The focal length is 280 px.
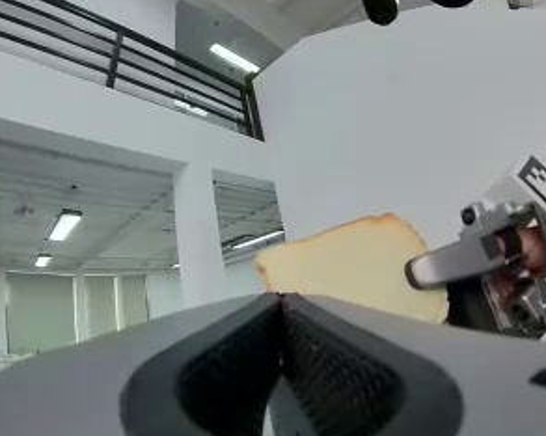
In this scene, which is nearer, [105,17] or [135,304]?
[105,17]

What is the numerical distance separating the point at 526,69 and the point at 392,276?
2258 mm

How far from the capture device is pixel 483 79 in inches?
61.93

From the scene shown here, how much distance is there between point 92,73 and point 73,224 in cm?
158.2

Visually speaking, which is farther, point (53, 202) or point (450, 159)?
point (53, 202)

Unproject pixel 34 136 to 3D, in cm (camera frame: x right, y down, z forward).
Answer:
(-141.8, -41.6, 132.6)

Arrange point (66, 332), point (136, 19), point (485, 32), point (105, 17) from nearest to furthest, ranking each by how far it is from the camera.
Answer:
point (485, 32) → point (105, 17) → point (136, 19) → point (66, 332)

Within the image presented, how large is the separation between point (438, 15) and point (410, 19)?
9.63 inches

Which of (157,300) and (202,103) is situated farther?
(157,300)

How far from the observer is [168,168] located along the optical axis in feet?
6.764

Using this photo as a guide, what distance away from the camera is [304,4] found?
15.007 ft

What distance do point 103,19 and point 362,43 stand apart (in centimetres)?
236.5

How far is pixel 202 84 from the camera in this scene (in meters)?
2.645

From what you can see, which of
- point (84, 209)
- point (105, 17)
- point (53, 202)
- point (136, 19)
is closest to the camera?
point (105, 17)

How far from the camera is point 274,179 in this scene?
2734mm

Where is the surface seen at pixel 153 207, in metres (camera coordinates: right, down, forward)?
(-1.481, -0.095, 3.378)

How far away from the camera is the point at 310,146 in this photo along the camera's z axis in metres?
2.499

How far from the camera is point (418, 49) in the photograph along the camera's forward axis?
6.109 ft

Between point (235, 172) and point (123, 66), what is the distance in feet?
4.480

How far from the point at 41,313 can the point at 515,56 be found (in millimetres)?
8005

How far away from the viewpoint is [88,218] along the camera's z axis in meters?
3.476

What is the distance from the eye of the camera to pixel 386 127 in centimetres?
205.1

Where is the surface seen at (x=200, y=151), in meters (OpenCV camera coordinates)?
(-0.580, -0.514, 2.151)
